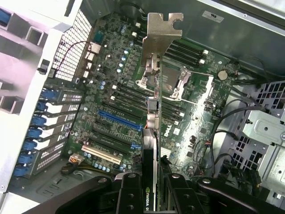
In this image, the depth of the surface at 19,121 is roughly 22.4 cm.
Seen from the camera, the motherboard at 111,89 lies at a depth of 36.9 cm.
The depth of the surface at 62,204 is 7.8 cm.
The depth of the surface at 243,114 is 38.1 cm.
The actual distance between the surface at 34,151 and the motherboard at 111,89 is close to 17.9 cm.
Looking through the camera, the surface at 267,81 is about 36.6 cm away.
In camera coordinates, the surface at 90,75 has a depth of 36.6 cm.
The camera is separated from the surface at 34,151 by 26.8 cm.
